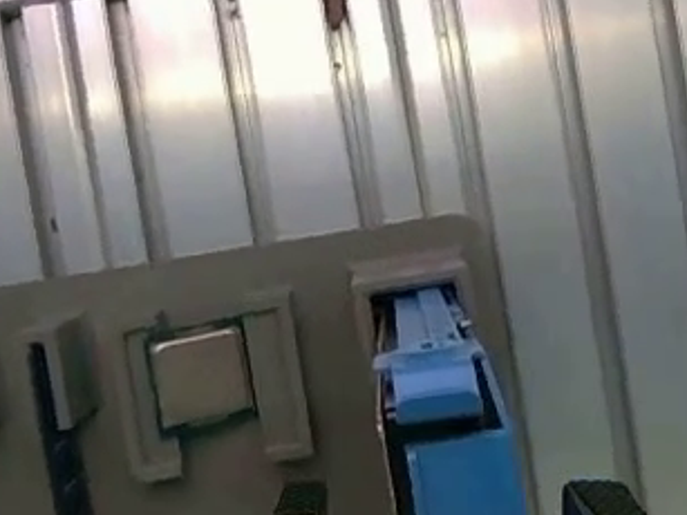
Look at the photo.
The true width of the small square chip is 3cm.
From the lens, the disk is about 17cm away.
